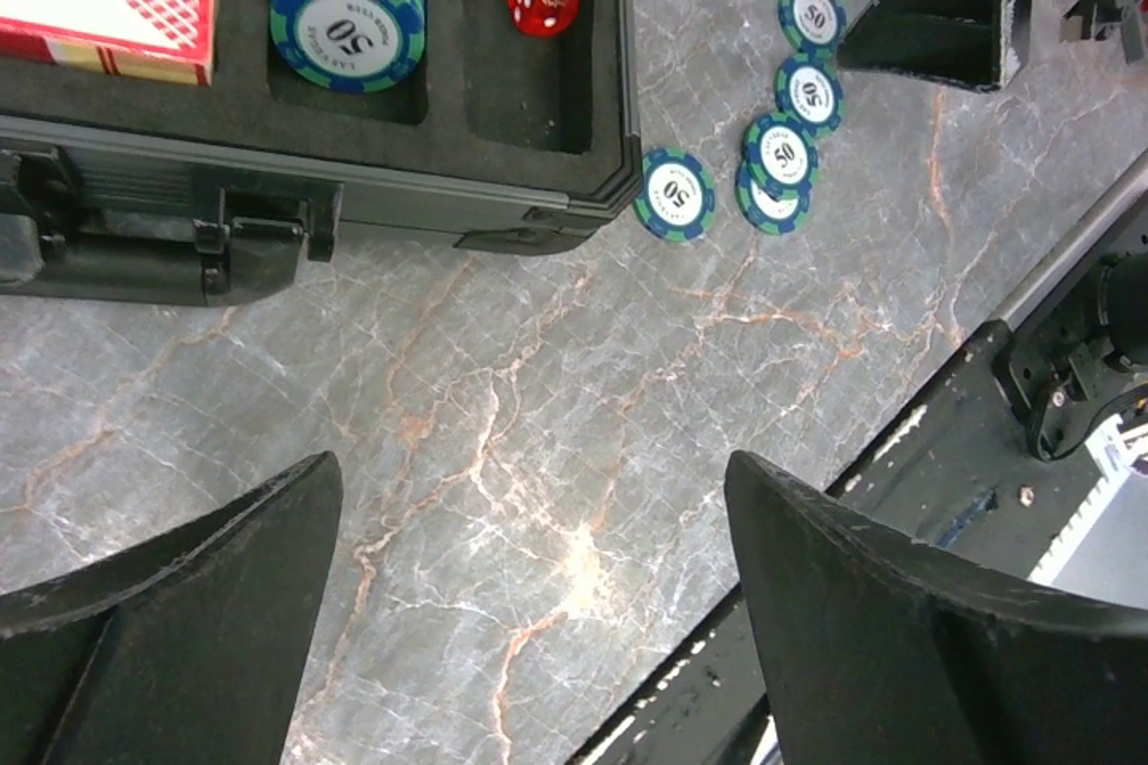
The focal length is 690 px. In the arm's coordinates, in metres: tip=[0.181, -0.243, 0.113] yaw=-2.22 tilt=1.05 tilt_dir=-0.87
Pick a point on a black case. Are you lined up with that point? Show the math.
Black case: pixel (59, 182)
Spot straight below the gripper: (430, 470)
Offset right in the picture: about -0.103 m
Offset up in the picture: about 0.068 m
Picture right, in the arm's axes = (cos(yaw), sin(yaw)) = (cos(-2.22), sin(-2.22)) = (-0.605, -0.797)
Picture up, in the arm's axes = (-sin(yaw), cos(yaw)) = (0.797, -0.605)
Move = offset right * picture right + offset up * picture up = -0.103 * (-0.605, -0.797) + 0.068 * (0.797, -0.605) = (0.117, 0.041) m
Goal = tip + move = (0.181, -0.243) + (0.117, 0.041) = (0.298, -0.202) m
Length of the move = sqrt(0.117^2 + 0.041^2) = 0.124 m
Lined up (within 0.02 m)? 0.124 >= 0.02, so no
